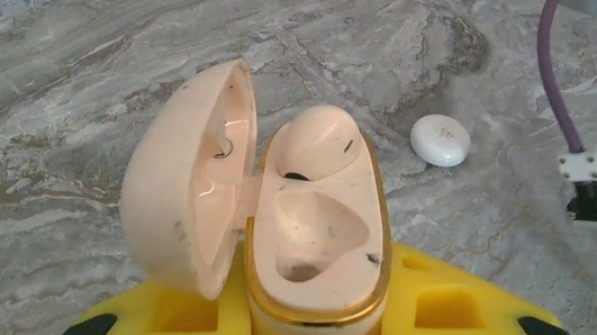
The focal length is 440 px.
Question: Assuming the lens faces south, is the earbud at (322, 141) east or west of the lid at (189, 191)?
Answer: west

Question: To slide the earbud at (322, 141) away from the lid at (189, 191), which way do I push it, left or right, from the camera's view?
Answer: right

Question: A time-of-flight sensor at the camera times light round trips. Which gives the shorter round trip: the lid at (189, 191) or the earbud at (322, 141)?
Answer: the lid

